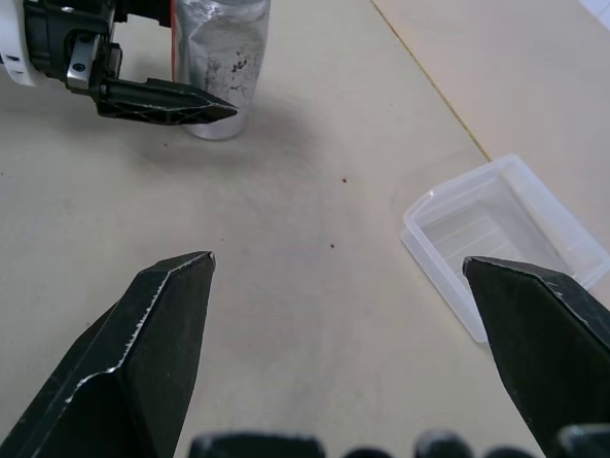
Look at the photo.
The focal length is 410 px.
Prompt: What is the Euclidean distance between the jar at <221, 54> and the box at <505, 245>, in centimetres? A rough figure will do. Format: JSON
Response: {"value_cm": 23}

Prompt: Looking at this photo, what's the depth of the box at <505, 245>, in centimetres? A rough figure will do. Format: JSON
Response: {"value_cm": 29}

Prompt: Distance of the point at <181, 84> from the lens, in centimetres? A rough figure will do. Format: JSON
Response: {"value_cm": 22}

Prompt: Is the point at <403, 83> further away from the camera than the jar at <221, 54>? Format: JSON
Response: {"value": true}

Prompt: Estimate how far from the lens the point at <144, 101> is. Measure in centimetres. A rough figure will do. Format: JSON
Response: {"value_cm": 22}

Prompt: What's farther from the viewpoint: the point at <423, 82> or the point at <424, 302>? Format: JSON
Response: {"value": "point at <423, 82>"}

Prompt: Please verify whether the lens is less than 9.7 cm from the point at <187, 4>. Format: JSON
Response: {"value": false}

